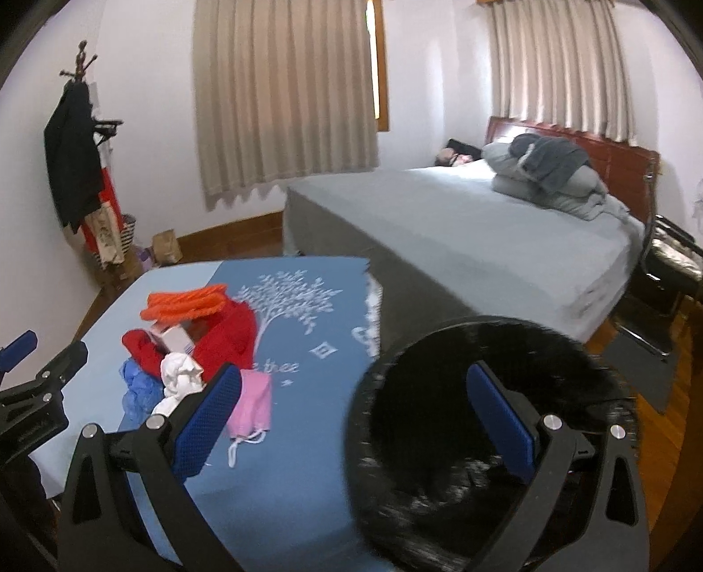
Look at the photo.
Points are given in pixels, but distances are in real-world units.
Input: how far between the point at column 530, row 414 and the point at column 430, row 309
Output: 59.5 cm.
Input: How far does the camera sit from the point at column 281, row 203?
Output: 223.5 cm.
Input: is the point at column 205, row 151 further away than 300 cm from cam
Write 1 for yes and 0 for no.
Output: 0
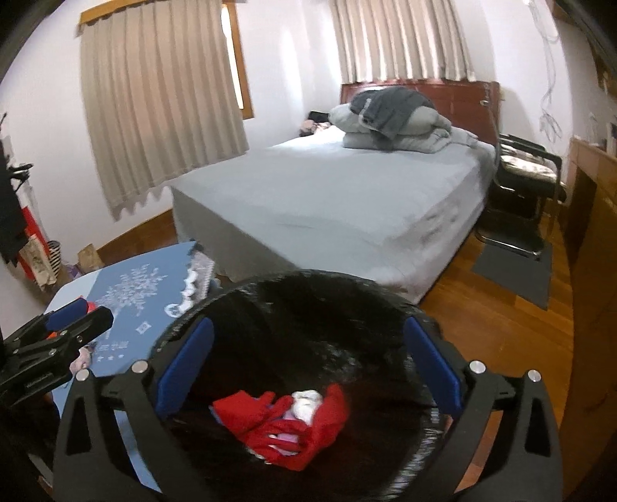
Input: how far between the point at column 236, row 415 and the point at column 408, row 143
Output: 140.5 cm.
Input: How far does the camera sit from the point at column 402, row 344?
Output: 21.8 cm.
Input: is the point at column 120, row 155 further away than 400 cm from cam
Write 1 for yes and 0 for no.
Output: 0
